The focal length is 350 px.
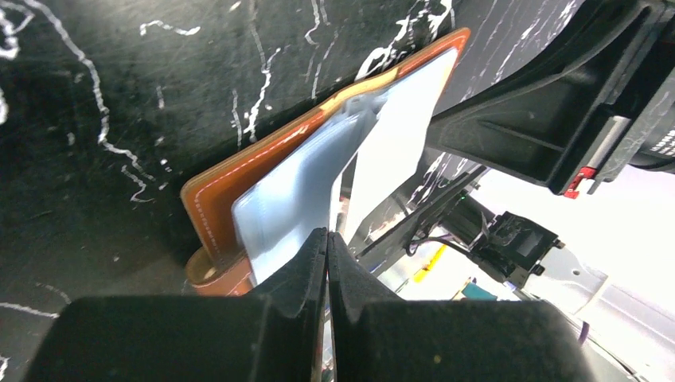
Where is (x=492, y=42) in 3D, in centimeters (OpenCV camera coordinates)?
(10.6, -10.0, 22.5)

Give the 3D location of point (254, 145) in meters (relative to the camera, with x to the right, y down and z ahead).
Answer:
(-0.027, -0.017, 0.119)

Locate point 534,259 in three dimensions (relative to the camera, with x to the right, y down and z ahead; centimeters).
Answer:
(25.4, 8.1, 42.6)

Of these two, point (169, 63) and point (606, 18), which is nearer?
point (169, 63)

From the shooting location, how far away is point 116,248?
0.11m

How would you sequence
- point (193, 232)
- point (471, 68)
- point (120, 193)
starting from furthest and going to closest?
1. point (471, 68)
2. point (193, 232)
3. point (120, 193)

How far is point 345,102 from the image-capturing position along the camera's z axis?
0.14 m

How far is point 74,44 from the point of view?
0.07 meters

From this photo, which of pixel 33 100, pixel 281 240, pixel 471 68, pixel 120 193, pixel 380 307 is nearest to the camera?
pixel 380 307

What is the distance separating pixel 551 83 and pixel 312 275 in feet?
0.57

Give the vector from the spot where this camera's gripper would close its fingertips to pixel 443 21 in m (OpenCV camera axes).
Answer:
(0.056, -0.100, 0.012)

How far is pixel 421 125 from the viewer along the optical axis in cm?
19.9

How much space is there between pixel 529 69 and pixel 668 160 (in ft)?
0.30

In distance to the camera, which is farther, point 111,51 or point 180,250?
point 180,250

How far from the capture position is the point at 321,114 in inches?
5.22

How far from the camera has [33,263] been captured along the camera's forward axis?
8.8 centimetres

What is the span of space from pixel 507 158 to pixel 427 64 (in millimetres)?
90

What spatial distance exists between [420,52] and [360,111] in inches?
1.68

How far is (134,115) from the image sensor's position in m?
0.08

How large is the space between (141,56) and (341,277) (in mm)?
70

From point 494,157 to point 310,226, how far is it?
0.412ft

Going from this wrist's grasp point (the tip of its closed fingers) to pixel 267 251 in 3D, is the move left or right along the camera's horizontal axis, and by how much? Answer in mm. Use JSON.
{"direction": "left", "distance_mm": 26}

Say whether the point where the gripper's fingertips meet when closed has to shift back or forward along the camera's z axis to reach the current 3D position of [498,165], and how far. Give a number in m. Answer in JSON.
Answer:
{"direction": "forward", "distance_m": 0.060}

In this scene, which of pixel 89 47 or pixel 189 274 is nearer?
pixel 89 47

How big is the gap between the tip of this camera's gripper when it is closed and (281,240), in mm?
22

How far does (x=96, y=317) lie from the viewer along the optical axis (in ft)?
0.10

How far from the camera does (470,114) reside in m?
0.20
